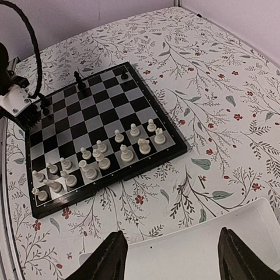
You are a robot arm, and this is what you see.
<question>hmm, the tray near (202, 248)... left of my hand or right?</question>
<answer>right</answer>
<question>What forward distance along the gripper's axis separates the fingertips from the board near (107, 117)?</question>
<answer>279 millimetres</answer>
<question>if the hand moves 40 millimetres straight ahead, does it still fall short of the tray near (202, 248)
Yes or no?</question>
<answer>yes</answer>
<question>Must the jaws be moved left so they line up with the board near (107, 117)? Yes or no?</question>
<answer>yes</answer>
